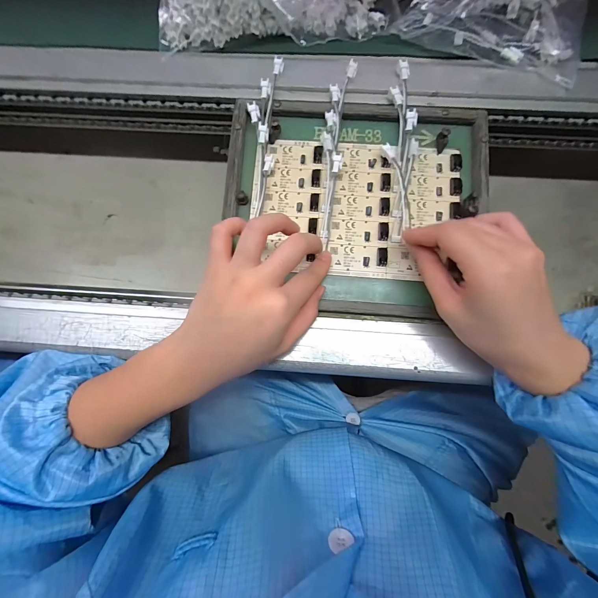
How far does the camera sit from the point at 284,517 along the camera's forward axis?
23.8cm

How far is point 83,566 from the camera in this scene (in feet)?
0.656

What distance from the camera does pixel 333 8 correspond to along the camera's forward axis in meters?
0.285

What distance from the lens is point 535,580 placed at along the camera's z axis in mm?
224

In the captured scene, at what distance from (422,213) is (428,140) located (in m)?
0.074

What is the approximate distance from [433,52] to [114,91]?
321 millimetres

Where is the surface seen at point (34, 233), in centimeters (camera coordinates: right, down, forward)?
(-35.6, -8.9, 39.6)

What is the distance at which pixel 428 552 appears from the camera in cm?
21.4

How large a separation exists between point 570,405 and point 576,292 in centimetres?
25.0

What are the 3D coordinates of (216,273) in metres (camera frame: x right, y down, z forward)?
(-0.060, -0.018, 0.214)

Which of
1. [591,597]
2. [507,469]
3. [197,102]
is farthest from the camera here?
[507,469]

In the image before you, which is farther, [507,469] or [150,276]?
[507,469]

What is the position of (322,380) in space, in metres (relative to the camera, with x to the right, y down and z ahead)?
(0.036, 0.122, 0.442)

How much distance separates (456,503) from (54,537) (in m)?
0.352

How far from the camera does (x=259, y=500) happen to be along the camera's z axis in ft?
0.812

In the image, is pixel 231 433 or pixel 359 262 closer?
pixel 359 262

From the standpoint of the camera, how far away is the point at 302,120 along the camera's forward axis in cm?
28.6

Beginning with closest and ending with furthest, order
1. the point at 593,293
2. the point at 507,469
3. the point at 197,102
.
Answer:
the point at 197,102, the point at 593,293, the point at 507,469

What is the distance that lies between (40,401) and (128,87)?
0.301 metres

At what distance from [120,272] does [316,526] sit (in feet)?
1.192

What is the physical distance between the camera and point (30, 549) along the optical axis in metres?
0.207

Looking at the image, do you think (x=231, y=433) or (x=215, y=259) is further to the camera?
(x=231, y=433)

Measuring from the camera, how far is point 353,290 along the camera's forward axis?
0.270 meters
